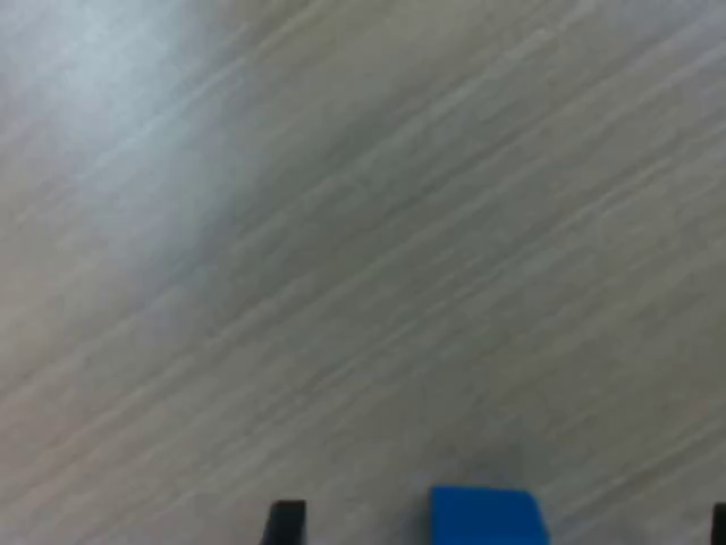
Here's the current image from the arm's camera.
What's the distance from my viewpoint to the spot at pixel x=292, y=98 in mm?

172 mm

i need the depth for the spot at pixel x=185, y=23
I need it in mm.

173 mm

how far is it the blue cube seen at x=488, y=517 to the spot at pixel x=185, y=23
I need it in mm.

139 mm

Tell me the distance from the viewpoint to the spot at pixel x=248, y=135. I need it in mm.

174 mm

